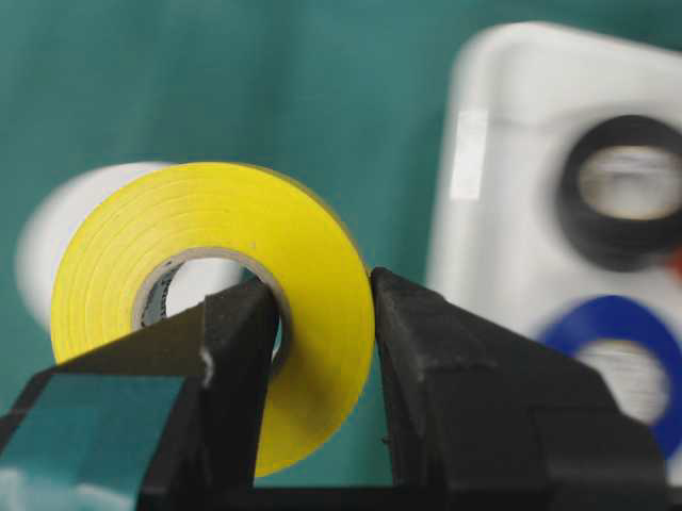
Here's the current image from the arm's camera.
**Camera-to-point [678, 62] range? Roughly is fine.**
31 centimetres.

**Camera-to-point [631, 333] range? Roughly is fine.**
28 centimetres.

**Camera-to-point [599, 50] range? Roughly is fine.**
30 centimetres.

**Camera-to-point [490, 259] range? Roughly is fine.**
31 centimetres.

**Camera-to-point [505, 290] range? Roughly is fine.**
30 centimetres.

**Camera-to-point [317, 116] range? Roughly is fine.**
32 centimetres.

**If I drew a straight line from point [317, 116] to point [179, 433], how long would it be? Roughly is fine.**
26 centimetres.

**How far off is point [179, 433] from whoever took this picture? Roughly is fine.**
8 centimetres.

